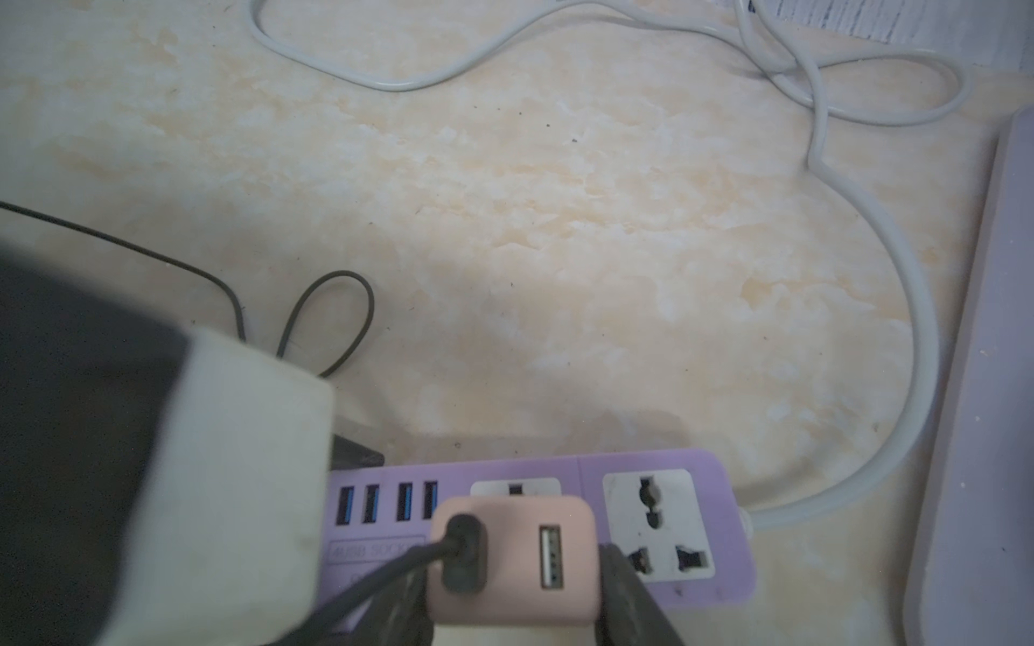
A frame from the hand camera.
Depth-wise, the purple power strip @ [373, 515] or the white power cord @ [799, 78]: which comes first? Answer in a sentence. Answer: In this photo, of the purple power strip @ [373, 515] and the white power cord @ [799, 78], the one closer to the camera is the purple power strip.
